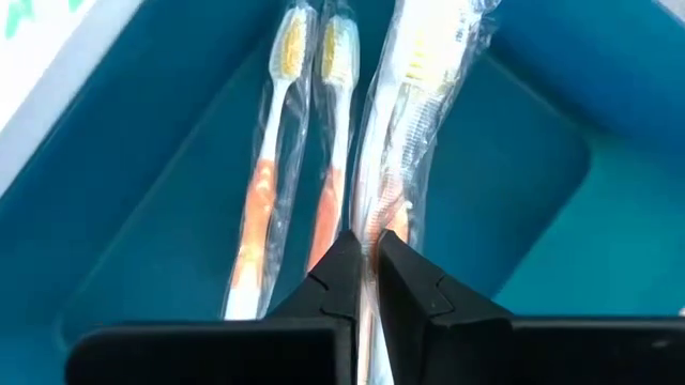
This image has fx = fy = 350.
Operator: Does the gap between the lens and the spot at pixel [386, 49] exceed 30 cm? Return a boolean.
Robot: False
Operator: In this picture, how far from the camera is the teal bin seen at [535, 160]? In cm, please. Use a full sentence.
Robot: The teal bin seen at [535, 160] has a depth from the camera of 16.9 cm.
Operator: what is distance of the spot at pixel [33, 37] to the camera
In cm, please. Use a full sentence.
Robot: The range from the camera to the spot at pixel [33, 37] is 13.4 cm.
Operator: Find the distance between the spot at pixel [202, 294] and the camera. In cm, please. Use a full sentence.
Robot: The distance from the camera to the spot at pixel [202, 294] is 16.6 cm.
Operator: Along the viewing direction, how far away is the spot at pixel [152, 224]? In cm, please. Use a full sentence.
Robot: The spot at pixel [152, 224] appears at a camera distance of 16.4 cm.
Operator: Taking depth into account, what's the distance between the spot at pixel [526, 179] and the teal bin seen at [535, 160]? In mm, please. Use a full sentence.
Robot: Measured point to point, the spot at pixel [526, 179] and the teal bin seen at [535, 160] are 10 mm apart.
